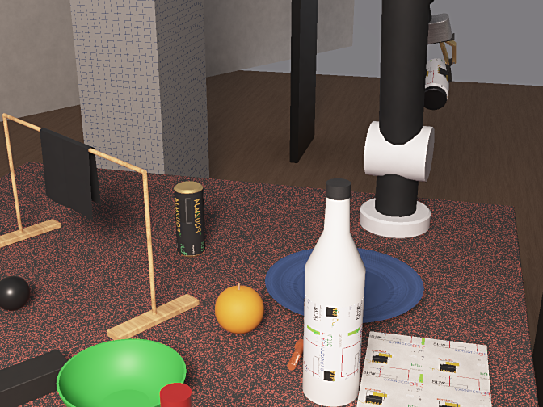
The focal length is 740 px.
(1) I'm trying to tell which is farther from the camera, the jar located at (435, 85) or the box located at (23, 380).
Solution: The jar
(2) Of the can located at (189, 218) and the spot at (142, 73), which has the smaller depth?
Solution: The can located at (189, 218)
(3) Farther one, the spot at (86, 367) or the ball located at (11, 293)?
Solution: The ball located at (11, 293)
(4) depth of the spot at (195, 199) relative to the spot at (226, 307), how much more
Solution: Approximately 23cm
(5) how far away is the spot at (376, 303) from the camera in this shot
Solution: Approximately 122cm
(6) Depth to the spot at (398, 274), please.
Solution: Approximately 129cm
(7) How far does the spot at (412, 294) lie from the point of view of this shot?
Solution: Approximately 122cm
